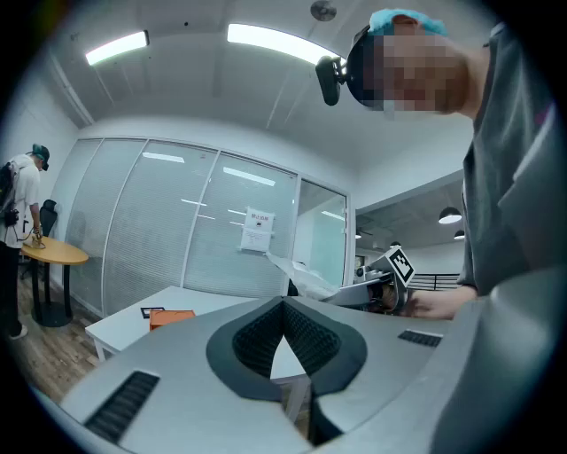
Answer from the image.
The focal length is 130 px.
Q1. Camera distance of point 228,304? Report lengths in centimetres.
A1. 98.4 centimetres

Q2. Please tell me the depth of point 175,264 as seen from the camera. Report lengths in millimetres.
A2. 1113 millimetres

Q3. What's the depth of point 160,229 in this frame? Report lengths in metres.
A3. 1.110 metres

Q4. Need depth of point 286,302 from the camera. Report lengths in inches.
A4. 3.9 inches

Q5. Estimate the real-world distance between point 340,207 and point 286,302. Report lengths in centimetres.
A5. 216.9 centimetres

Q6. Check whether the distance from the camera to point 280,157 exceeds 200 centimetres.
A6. No

